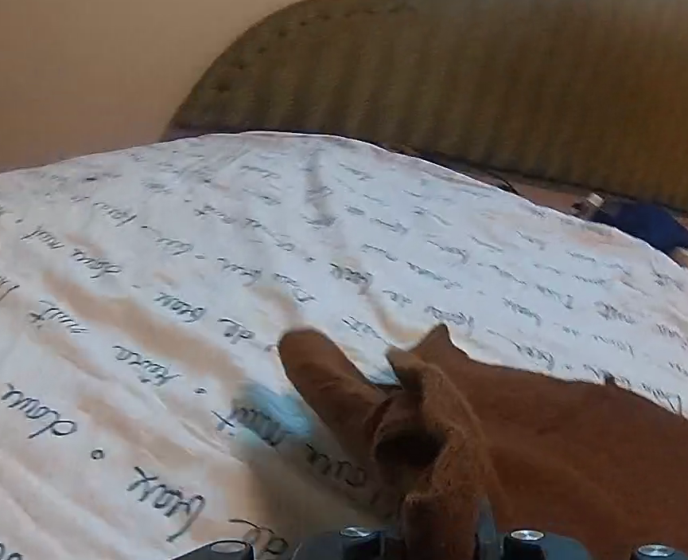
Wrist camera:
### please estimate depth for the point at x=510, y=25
From the lens, the point at x=510, y=25 is about 118.6 cm away.

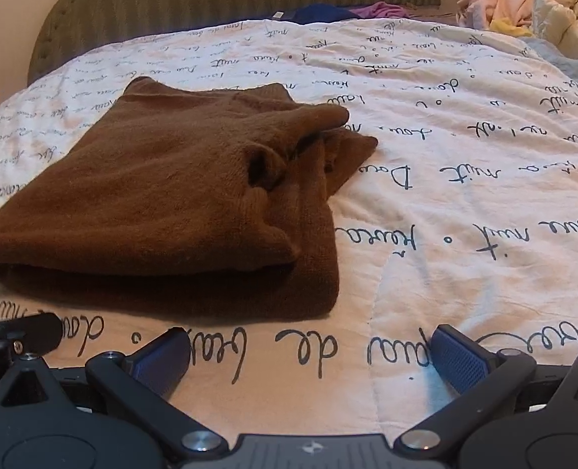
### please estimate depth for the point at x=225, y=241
From the lens, the point at x=225, y=241 is about 12.8 cm away.

